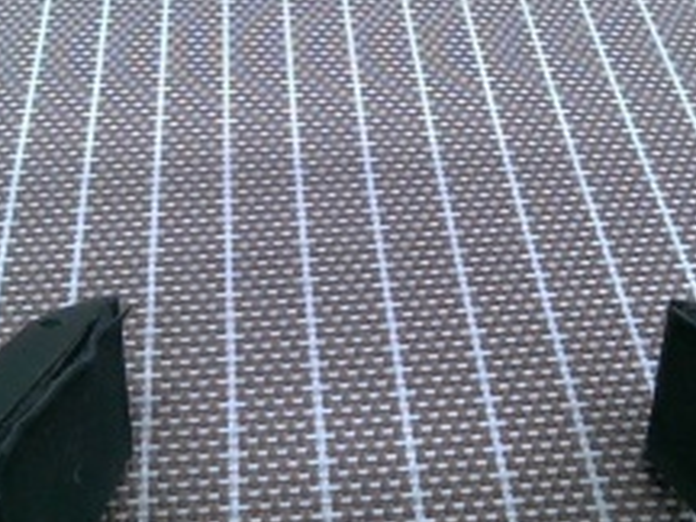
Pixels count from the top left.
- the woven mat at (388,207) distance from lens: 12.4 cm
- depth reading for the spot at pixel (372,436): 10.2 cm
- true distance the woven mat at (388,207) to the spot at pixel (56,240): 5.8 cm
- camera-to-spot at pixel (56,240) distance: 11.9 cm
